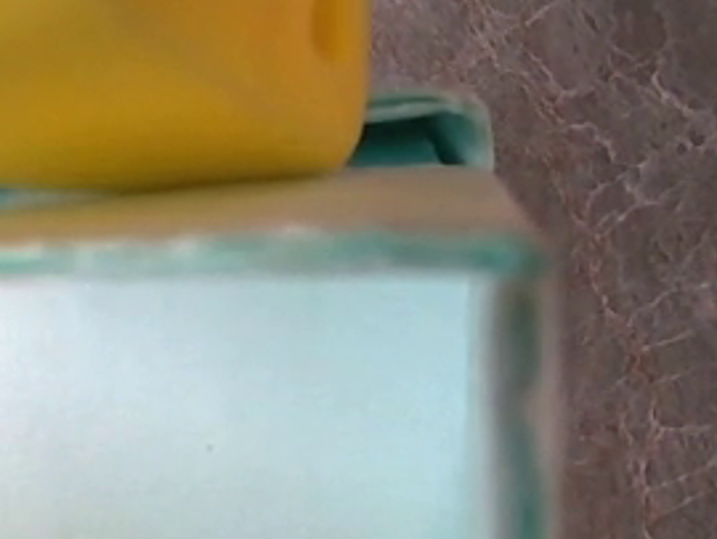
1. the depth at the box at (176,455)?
The distance from the camera to the box at (176,455) is 2.3 inches.
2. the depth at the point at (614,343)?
The distance from the camera to the point at (614,343) is 6.7 inches.
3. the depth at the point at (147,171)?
The distance from the camera to the point at (147,171) is 2.1 inches.
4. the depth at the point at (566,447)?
The distance from the camera to the point at (566,447) is 6.8 inches.
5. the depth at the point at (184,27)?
The distance from the camera to the point at (184,27) is 1.3 inches.
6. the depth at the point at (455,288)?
The distance from the camera to the point at (455,288) is 2.2 inches.
